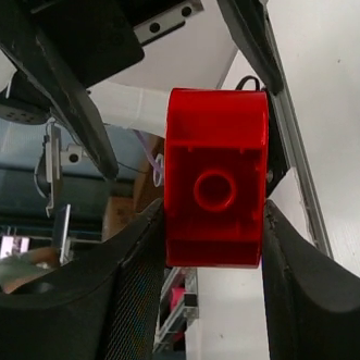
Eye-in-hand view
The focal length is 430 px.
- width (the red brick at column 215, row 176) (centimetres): 3.3
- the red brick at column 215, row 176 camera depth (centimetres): 13.5
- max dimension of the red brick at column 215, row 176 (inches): 2.2
